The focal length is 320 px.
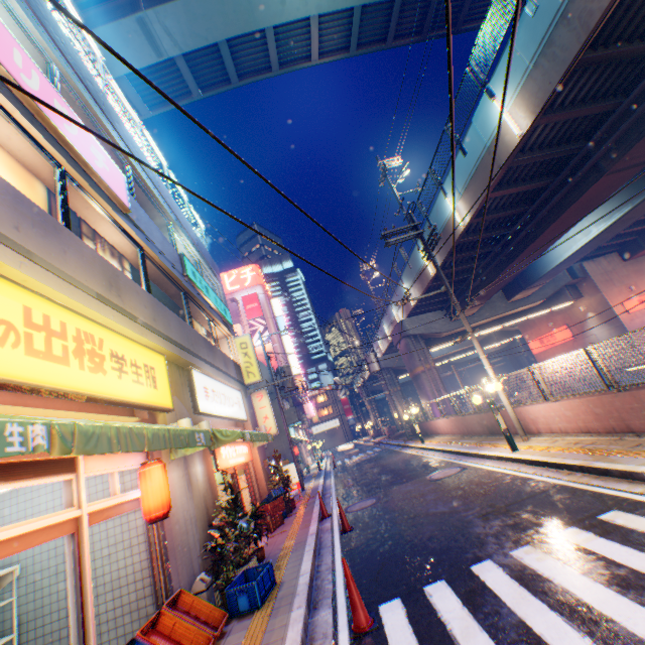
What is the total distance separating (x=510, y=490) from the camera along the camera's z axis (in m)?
7.64

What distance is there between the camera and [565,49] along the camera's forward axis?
882cm

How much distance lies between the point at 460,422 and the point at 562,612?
49.7 ft

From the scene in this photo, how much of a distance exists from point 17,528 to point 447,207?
18.2 meters

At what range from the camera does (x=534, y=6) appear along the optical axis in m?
9.20

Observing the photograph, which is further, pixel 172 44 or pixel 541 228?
pixel 172 44

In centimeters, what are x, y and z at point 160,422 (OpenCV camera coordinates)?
(-349, 216, 695)

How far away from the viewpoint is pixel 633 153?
450 inches

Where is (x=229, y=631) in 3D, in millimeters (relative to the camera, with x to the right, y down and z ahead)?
(-1493, 4946, 5164)

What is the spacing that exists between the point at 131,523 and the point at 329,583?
3.85 metres

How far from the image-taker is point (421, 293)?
23.2 m

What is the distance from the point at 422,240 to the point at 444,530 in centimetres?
1075

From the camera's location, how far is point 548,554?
4.60m

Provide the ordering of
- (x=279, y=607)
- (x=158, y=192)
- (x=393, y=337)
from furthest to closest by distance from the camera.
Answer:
1. (x=393, y=337)
2. (x=158, y=192)
3. (x=279, y=607)

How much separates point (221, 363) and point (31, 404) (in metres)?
8.05

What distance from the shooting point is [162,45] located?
16703mm

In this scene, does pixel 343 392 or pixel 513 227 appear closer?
pixel 513 227

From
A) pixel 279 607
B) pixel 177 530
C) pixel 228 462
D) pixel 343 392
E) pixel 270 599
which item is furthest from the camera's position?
pixel 343 392

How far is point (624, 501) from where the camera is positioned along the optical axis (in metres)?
5.33

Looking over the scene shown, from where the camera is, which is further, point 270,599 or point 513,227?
point 513,227

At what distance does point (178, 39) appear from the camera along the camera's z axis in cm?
1669

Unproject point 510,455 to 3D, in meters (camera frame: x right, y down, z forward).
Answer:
(5.81, 4.09, 9.96)

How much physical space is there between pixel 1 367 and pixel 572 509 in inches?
342
